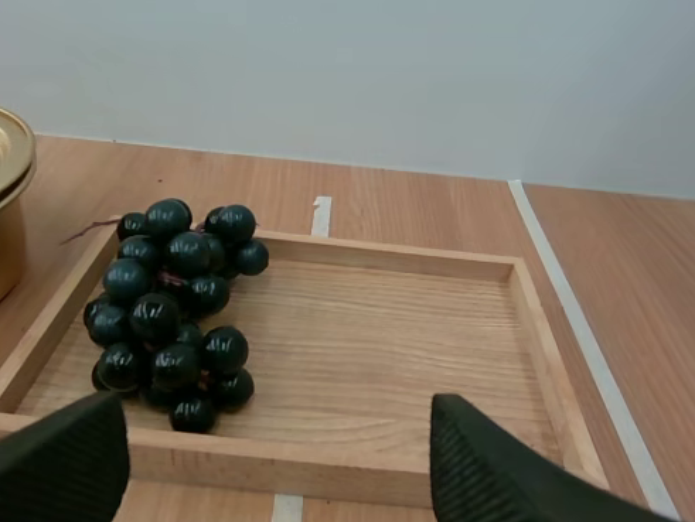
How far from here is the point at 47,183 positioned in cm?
41.0

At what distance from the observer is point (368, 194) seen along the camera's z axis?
443mm

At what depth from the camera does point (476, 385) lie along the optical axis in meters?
0.279

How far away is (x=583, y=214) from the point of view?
451 millimetres

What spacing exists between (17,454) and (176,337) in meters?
0.158

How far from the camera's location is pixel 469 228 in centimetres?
41.6

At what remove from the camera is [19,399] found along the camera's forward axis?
239 mm

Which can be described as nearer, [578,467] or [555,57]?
[578,467]

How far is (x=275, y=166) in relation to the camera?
46.5cm

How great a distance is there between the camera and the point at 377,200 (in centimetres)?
43.6

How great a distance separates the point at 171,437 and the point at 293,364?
0.076 metres

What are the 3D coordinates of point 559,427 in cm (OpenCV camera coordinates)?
(9.8, 7.7, 25.2)

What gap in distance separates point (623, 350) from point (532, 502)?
0.292 meters

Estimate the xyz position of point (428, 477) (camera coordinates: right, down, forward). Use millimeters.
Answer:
(32, 87, 218)

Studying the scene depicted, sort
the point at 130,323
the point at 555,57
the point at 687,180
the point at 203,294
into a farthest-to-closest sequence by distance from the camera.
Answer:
the point at 687,180, the point at 555,57, the point at 203,294, the point at 130,323

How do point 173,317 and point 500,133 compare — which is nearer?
point 173,317

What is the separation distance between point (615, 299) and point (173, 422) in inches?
11.30

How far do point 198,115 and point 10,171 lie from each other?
0.210m

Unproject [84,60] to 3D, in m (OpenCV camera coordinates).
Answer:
(-0.211, -0.161, 0.435)

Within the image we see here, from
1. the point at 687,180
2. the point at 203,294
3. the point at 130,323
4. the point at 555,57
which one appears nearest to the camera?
the point at 130,323

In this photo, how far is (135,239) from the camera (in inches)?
10.42

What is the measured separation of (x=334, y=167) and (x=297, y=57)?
9.5 cm

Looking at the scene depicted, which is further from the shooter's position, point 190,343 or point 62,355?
point 62,355
